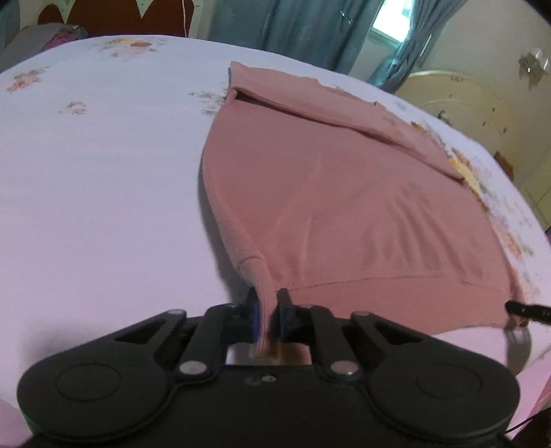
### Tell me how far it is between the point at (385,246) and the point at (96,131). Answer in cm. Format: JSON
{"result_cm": 30.8}

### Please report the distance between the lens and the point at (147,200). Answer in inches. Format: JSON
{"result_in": 6.7}

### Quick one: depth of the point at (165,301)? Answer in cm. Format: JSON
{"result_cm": 13.1}

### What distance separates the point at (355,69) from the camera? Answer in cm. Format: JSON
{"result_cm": 131.4}

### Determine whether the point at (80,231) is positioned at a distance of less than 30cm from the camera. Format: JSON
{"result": true}

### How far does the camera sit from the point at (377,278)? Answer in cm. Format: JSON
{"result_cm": 18.7}

